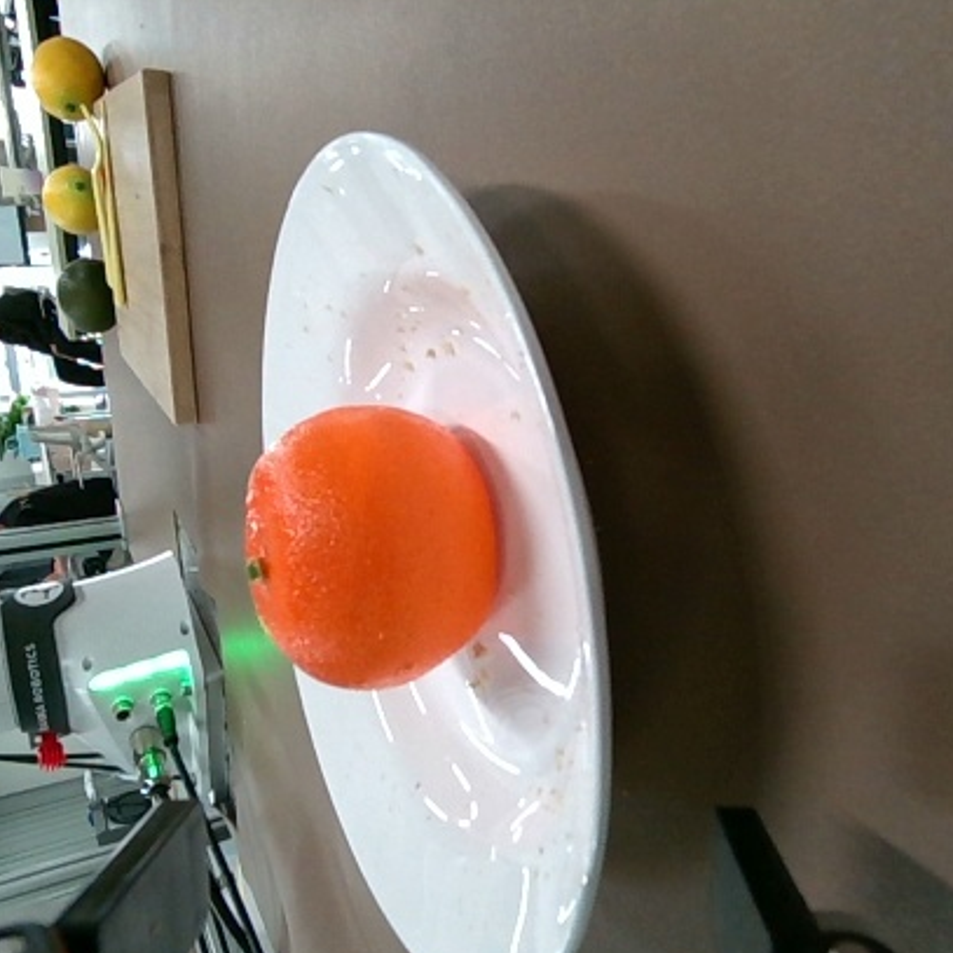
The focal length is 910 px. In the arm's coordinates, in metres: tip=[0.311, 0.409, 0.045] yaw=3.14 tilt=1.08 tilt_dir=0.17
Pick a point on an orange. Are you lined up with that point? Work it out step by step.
Orange: at (368, 504)
Spot straight below the gripper: (690, 755)
Error right in the image ≈ -0.069 m
Error up in the image ≈ 0.043 m
Image right, in the arm's axes = (cos(yaw), sin(yaw)) = (cos(3.14), sin(3.14)) = (-1.000, 0.002)
Image up, in the arm's axes = (-sin(yaw), cos(yaw)) = (-0.002, -1.000)
Move = error right * image right + error up * image up = -0.069 * (-1.000, 0.002) + 0.043 * (-0.002, -1.000) = (0.069, -0.043) m
Target = tip + move = (0.311, 0.409) + (0.069, -0.043) = (0.380, 0.366) m
Distance to move = sqrt(0.069^2 + (-0.043)^2) = 0.081 m
Lined up (within 0.02 m)? 0.081 >= 0.02, so no
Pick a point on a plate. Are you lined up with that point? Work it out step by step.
Plate: at (467, 773)
Spot straight below the gripper: (690, 755)
Error right in the image ≈ -0.079 m
Error up in the image ≈ -0.043 m
Image right, in the arm's axes = (cos(yaw), sin(yaw)) = (cos(3.14), sin(3.14)) = (-1.000, 0.002)
Image up, in the arm's axes = (-sin(yaw), cos(yaw)) = (-0.002, -1.000)
Move = error right * image right + error up * image up = -0.079 * (-1.000, 0.002) + (-0.043) * (-0.002, -1.000) = (0.079, 0.043) m
Target = tip + move = (0.311, 0.409) + (0.079, 0.043) = (0.390, 0.452) m
Distance to move = sqrt(0.079^2 + 0.043^2) = 0.090 m
Lined up (within 0.02 m)? 0.090 >= 0.02, so no
